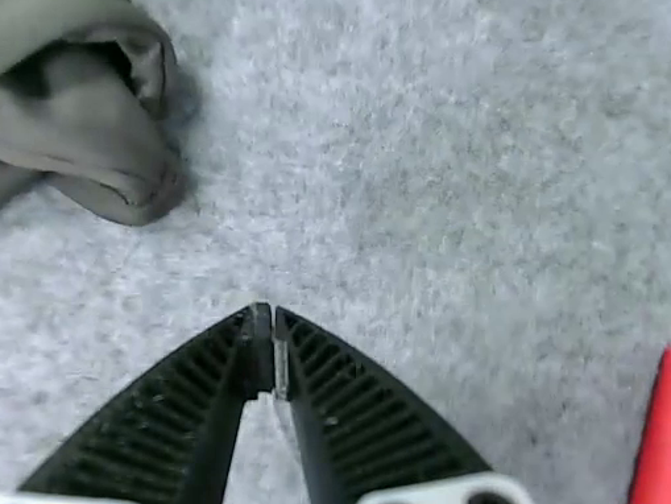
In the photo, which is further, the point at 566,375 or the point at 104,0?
the point at 566,375

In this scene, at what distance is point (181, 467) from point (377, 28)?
13.1 cm

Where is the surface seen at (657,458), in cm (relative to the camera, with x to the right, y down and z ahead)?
(10.1, 6.5, 19.9)

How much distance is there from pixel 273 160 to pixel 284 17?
0.040 meters

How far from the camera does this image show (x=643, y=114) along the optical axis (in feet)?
0.588

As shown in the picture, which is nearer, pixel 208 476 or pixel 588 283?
pixel 208 476

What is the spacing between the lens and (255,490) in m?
0.187

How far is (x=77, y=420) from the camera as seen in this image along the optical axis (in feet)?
0.580

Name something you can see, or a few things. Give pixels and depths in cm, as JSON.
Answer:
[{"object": "green shirt", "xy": [34, 60], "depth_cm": 13.6}]

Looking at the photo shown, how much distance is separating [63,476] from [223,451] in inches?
1.18

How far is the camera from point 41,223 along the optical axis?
0.165 m

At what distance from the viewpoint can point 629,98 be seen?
17.8 centimetres

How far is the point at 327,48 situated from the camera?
0.169 meters

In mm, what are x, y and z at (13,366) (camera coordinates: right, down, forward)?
(-94, 33, 171)

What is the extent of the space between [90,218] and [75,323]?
3.1 centimetres

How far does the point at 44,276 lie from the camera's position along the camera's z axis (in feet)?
0.550

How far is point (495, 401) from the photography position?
193 millimetres

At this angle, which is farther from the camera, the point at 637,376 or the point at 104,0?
the point at 637,376
